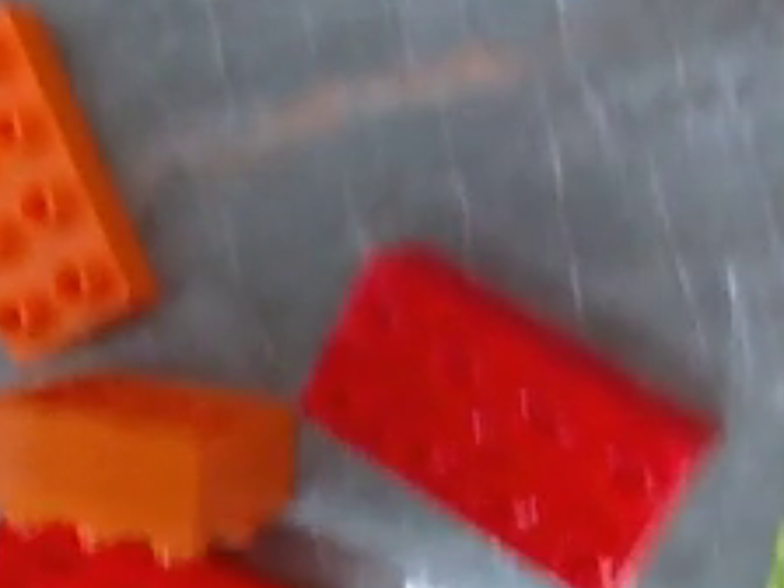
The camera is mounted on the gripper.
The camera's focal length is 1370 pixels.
[INFO] one of the legos - width (cm): 3
[INFO] the legos max extent (cm): 6
